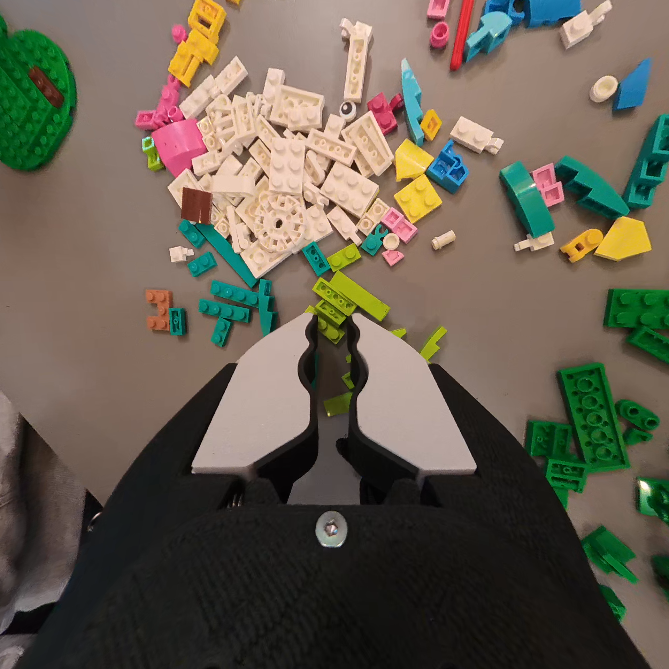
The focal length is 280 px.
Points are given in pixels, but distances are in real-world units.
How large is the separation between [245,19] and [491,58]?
4.71 inches

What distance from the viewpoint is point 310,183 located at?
5.38 inches

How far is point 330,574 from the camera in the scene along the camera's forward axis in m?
0.044

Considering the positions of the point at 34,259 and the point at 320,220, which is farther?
the point at 34,259

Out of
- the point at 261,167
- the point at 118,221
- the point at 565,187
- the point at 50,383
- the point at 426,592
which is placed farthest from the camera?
the point at 50,383

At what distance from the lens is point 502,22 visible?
0.363ft

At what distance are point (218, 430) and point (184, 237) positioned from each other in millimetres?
134

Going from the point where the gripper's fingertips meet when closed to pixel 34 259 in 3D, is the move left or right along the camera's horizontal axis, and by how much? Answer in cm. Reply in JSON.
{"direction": "left", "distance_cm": 20.2}

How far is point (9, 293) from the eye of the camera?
19.8cm

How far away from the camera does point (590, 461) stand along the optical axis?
127 millimetres

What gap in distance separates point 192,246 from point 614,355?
0.711ft

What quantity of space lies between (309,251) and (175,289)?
0.088 m

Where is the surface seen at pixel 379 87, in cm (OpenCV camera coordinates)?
(2.1, -11.5, 13.1)

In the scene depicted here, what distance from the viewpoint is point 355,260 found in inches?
5.56

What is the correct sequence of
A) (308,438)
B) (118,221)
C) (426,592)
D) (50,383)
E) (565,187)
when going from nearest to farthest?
(426,592) < (308,438) < (565,187) < (118,221) < (50,383)

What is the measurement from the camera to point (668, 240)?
4.48 inches

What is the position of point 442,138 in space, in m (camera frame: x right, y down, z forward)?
(0.049, -0.089, 0.128)

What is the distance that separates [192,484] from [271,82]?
0.568ft

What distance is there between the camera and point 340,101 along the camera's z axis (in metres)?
0.135

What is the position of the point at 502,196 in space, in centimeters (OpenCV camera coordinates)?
(7.5, -6.1, 12.5)

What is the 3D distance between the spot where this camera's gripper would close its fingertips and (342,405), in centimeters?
4.5

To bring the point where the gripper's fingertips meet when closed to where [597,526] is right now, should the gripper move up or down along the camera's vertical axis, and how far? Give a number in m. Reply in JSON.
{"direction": "down", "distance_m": 0.099}

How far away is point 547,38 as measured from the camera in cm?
11.4

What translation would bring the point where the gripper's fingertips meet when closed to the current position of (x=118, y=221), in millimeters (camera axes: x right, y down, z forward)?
(-131, -61, 27)

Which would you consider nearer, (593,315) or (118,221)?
(593,315)

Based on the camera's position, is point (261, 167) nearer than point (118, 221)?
Yes

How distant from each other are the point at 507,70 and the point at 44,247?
0.280 metres
